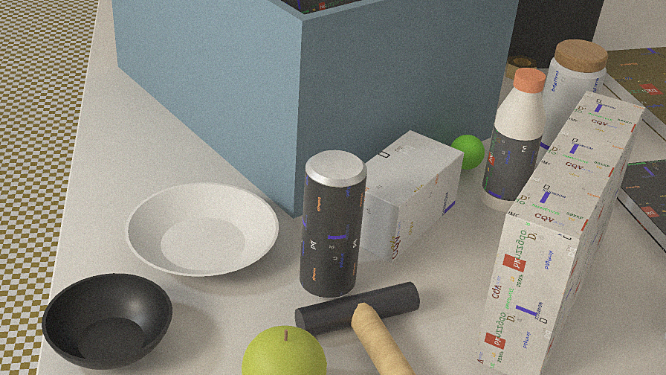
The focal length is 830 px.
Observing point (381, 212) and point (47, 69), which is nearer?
point (381, 212)

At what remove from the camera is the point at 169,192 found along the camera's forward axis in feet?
2.784

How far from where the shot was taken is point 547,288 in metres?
0.640

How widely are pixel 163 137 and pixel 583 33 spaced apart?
61.2cm

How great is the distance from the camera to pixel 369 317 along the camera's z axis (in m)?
0.715

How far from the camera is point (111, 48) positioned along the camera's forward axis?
3.784 ft

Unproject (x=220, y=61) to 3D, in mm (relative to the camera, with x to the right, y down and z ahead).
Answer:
(-119, -133, 881)

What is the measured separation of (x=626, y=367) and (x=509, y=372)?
107 millimetres

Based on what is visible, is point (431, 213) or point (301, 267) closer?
point (301, 267)

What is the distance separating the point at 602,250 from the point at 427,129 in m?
0.229

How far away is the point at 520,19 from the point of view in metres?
1.152

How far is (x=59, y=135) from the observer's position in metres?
2.094

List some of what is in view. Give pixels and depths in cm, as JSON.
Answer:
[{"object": "hammer", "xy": [366, 322], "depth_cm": 71.1}, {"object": "plate", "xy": [201, 229], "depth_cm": 83.3}, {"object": "box", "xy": [407, 193], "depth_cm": 79.5}, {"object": "bowl", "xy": [107, 321], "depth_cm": 72.1}]

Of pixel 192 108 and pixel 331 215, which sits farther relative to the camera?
pixel 192 108

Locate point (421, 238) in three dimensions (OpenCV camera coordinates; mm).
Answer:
(90, 52, 850)

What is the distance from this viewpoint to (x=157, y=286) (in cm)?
71.8

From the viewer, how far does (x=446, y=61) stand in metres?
0.894

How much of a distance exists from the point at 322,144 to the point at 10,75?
5.773 feet
